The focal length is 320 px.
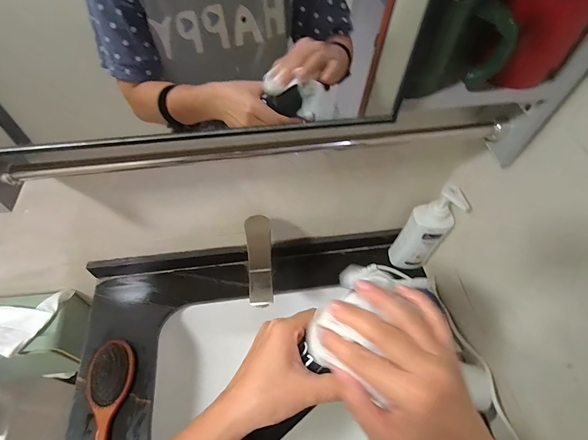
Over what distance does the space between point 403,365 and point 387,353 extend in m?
0.013

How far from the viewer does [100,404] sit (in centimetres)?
52.9

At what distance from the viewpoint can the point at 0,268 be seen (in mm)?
753

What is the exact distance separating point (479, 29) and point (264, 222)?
1.239ft

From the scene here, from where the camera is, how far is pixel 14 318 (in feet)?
2.180

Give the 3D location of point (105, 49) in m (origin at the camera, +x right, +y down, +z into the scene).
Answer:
(-0.336, -0.303, 0.574)

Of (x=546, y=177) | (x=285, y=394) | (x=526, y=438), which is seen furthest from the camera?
(x=526, y=438)

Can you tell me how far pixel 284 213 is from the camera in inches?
25.90

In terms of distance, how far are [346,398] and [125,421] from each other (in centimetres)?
47.5

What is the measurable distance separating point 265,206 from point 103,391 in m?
0.427

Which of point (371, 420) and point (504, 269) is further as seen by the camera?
point (504, 269)

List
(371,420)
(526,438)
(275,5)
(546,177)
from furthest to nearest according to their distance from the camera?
(275,5), (526,438), (546,177), (371,420)

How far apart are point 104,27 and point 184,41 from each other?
0.433 ft

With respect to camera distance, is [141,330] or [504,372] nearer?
[504,372]

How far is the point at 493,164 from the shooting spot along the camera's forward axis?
0.504 metres

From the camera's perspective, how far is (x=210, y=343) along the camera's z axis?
2.085 feet

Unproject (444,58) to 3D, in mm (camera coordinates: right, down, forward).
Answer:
(142, -152, 315)

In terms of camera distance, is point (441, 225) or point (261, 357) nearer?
point (261, 357)

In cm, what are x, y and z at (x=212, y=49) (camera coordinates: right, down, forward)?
(-15.7, -32.7, 62.7)

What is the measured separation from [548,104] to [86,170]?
1.780ft

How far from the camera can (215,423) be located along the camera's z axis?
0.260m

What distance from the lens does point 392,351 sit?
24.3 centimetres

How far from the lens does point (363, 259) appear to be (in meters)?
0.747
